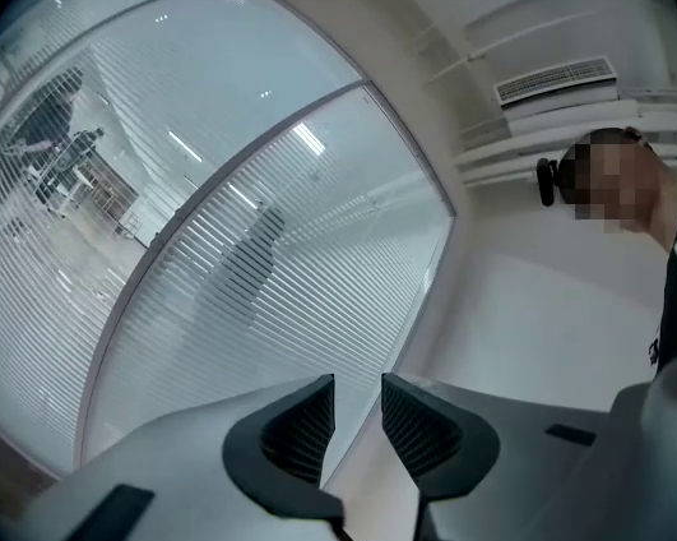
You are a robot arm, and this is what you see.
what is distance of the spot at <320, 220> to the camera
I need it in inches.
The depth is 26.2 in.
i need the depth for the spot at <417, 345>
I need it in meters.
Somewhere near 0.922 m.
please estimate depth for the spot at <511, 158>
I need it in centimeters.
The camera is 96.7 cm from the spot at <511, 158>.
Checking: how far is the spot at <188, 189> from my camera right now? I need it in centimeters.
Looks like 42.9 cm.
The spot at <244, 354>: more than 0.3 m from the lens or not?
yep
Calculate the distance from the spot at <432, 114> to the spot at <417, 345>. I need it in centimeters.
Just about 150.1 cm.
